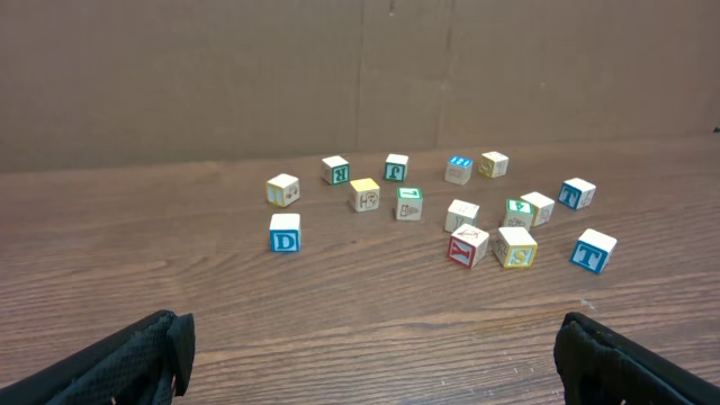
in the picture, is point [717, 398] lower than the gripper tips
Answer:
Yes
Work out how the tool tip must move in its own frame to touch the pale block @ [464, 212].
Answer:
Right by 117 mm, down by 120 mm and forward by 299 mm
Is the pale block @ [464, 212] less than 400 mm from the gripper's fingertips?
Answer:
Yes
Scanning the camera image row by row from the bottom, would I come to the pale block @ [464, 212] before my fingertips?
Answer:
No
